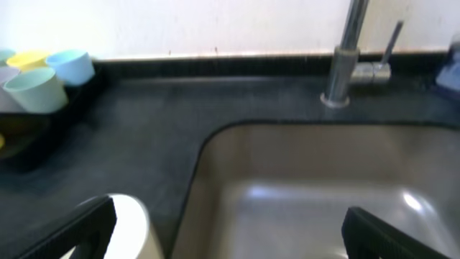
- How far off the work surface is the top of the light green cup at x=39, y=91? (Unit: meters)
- 0.09 meters.
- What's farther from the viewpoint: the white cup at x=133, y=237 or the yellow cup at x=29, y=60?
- The yellow cup.
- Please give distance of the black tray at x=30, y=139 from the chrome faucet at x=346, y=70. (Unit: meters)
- 0.49 meters.
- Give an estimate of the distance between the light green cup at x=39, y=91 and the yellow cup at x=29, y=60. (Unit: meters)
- 0.15 meters.
